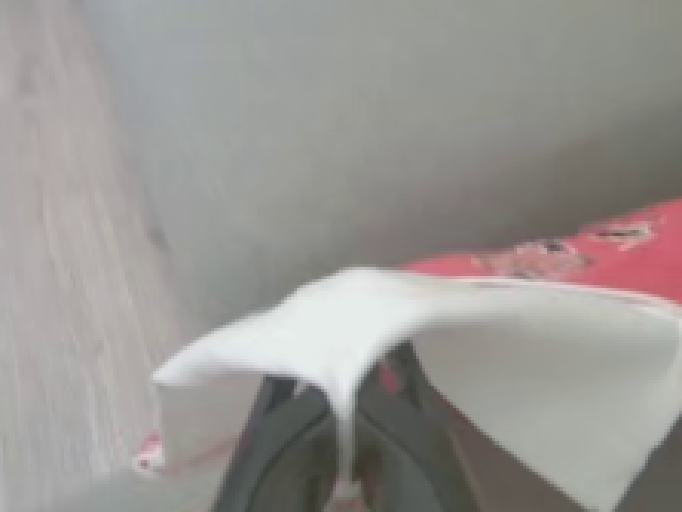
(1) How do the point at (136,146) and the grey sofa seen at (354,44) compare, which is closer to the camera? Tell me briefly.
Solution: Closer: the grey sofa seen at (354,44)
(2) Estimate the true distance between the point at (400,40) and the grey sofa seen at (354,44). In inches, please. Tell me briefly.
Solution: It's about 1.6 inches.
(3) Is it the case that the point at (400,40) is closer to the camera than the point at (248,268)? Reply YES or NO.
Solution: NO
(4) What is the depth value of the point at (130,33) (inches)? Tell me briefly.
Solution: About 28.5 inches.
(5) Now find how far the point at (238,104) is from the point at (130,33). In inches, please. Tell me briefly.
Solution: That's roughly 9.4 inches.
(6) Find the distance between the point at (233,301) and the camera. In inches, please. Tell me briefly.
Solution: It's about 20.6 inches away.
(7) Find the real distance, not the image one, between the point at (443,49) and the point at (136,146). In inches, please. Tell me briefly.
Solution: About 13.7 inches.
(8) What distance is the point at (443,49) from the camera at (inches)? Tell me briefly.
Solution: Looks like 23.0 inches.
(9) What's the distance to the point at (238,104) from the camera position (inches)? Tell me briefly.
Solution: Around 22.4 inches.
